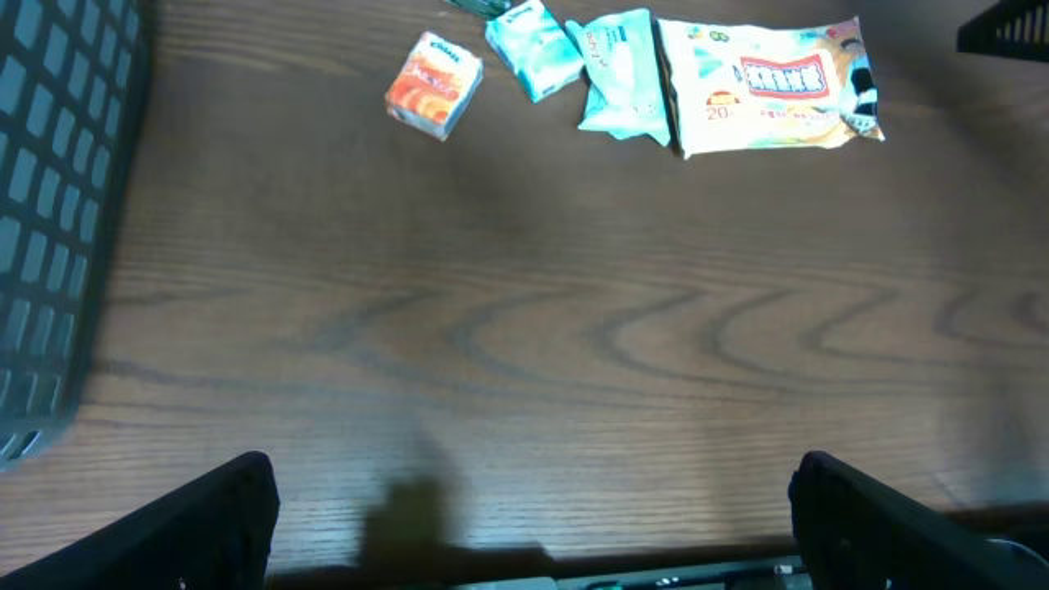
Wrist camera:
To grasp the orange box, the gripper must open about 2 in.
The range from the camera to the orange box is 16 in.
